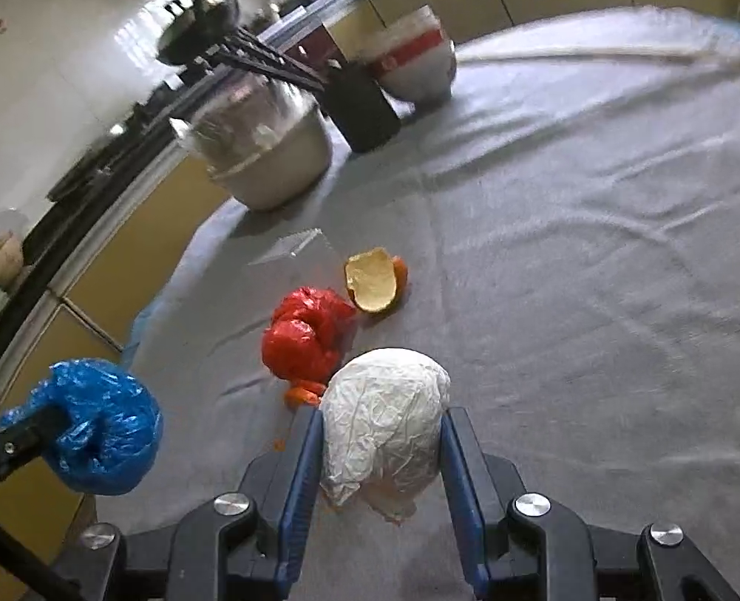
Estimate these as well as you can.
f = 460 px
Operator: Give the depth of the spot at (169, 309) relative to the camera.
A. 0.336 m
B. 0.874 m
C. 0.542 m
D. 0.208 m
Robot: C
Operator: ok so the spot at (177, 237) and the spot at (180, 494), which one is further away from the camera in this shot
A. the spot at (177, 237)
B. the spot at (180, 494)
Robot: A
Operator: Pick the farther one: the spot at (558, 279) or the spot at (305, 211).
A. the spot at (305, 211)
B. the spot at (558, 279)
Robot: A
Operator: i need the depth for the spot at (721, 528)
A. 0.249 m
B. 0.124 m
Robot: B
Operator: From the viewpoint of this shot, is the spot at (504, 558) under 0.05 m away?
A. No
B. Yes
Robot: A
